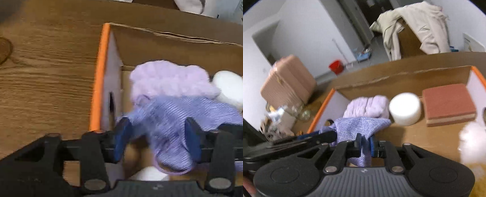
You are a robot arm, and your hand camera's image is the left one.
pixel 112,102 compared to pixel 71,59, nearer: pixel 112,102
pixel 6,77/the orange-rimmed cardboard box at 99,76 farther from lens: pixel 6,77
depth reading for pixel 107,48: 8.2 inches
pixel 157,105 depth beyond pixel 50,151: 3.5 inches
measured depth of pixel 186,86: 9.1 inches
